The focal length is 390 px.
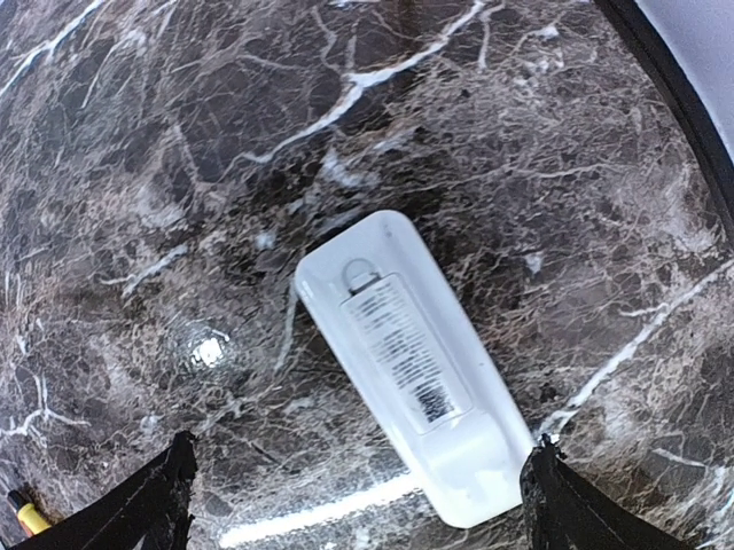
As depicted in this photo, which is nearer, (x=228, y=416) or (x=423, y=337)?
(x=423, y=337)

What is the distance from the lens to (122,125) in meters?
0.174

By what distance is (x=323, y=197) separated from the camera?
0.158m

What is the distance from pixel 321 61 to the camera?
0.156 m

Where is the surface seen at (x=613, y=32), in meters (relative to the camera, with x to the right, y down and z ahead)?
(0.122, -0.115, 0.134)

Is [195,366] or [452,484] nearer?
[452,484]

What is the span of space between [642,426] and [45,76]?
40.5cm

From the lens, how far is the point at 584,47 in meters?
0.137

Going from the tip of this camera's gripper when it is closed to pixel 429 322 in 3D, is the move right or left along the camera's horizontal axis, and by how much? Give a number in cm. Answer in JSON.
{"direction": "right", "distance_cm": 2.5}

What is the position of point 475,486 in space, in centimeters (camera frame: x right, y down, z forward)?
(4.6, 8.1, 13.1)

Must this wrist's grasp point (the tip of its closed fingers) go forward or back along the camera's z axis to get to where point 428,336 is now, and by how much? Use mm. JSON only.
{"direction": "forward", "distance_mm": 37}

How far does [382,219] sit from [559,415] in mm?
111

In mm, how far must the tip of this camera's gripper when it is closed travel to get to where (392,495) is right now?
82

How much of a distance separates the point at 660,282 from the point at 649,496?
0.109m

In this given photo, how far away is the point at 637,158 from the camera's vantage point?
136mm

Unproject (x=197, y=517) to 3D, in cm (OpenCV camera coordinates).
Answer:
(-8.7, 13.3, 17.6)

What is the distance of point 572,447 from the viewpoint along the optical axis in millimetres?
145

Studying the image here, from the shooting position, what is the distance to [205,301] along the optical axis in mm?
168

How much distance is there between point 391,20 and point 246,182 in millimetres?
99

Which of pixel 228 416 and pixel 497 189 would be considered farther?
pixel 228 416

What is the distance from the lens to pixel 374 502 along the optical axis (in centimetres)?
16.0

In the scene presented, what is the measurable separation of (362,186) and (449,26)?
0.084m

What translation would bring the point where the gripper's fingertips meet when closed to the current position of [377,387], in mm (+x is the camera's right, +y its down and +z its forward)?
(7, -12, 42)

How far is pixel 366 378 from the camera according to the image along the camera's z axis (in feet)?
0.452

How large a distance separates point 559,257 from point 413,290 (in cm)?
6.4
